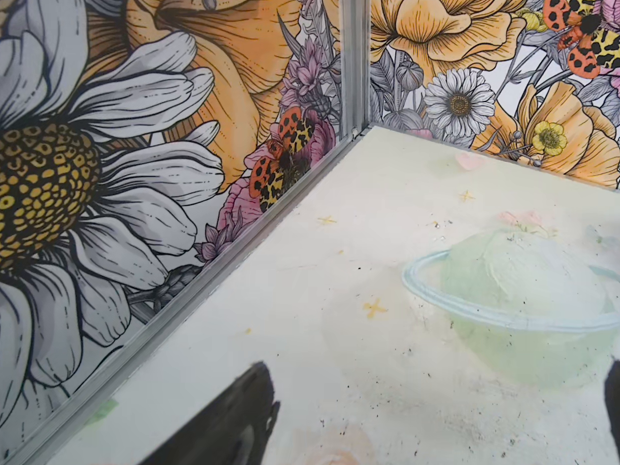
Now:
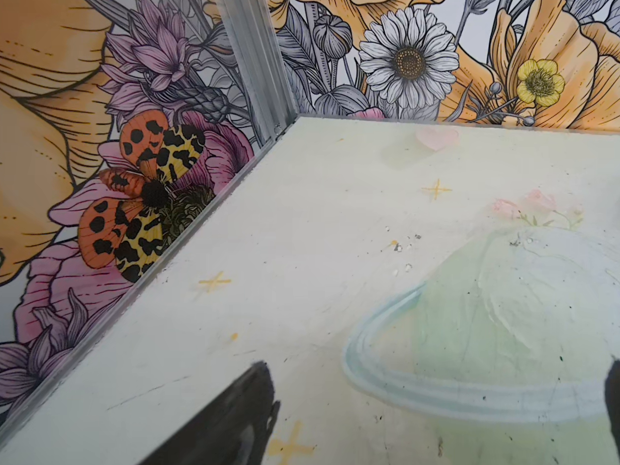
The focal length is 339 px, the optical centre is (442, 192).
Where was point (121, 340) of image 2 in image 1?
[279, 239]
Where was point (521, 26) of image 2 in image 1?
[542, 97]
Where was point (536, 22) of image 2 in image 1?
[553, 97]
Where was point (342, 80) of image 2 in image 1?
[408, 105]
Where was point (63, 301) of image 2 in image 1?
[236, 212]
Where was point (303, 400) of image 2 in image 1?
[381, 289]
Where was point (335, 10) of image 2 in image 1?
[415, 59]
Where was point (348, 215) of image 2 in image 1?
[407, 199]
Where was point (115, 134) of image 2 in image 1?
[278, 119]
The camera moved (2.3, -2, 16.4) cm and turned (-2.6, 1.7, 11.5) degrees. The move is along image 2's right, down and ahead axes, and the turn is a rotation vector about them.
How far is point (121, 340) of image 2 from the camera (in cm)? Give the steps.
Match in image 1: (279, 239)
Lens distortion: small, but non-square pixels can throw off triangulation
Depth: about 22.0 cm
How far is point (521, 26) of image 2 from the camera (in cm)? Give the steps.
Match in image 1: (542, 97)
Lens distortion: small, but non-square pixels can throw off triangulation
Depth: about 39.1 cm
